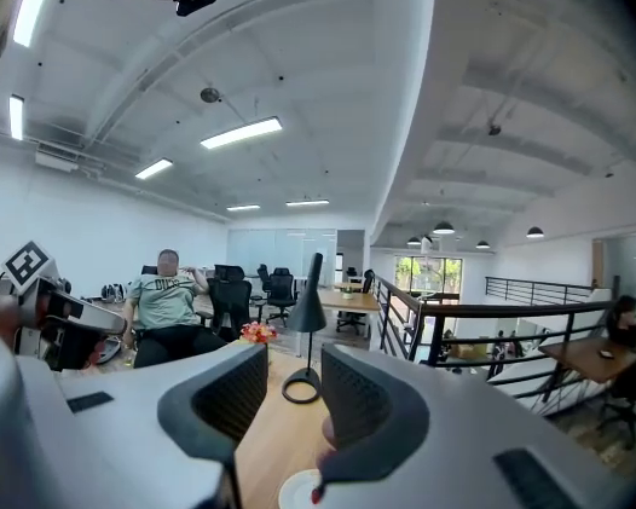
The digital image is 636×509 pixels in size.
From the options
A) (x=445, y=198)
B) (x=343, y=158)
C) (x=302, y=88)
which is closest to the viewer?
(x=302, y=88)

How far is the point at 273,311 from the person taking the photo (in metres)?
3.928

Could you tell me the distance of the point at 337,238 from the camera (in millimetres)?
5646

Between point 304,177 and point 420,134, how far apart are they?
13.377 feet

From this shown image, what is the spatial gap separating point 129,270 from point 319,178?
5.486 m

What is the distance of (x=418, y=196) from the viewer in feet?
15.204

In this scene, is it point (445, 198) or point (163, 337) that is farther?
point (445, 198)

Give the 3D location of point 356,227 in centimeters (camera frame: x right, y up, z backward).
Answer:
(114.8, 79.7, -544.9)

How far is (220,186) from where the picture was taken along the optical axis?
16.786 feet

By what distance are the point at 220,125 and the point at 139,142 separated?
2.001 meters

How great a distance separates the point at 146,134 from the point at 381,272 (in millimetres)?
7081

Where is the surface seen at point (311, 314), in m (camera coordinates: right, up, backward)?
(-0.019, -0.196, -0.575)

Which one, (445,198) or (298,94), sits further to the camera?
(445,198)

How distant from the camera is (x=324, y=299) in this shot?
2370mm

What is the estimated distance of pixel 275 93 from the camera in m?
2.069

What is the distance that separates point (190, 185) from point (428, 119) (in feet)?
19.250

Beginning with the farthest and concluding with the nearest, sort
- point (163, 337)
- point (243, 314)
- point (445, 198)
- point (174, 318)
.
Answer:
point (445, 198) > point (243, 314) > point (174, 318) > point (163, 337)

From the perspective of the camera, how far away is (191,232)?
15.923 feet

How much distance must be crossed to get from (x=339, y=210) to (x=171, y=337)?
5451 mm

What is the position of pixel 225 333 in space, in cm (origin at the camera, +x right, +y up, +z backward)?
(-93.8, -81.8, -163.7)

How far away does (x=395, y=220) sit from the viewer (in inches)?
237.83

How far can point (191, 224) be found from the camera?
4867mm

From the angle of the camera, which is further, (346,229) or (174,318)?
(346,229)
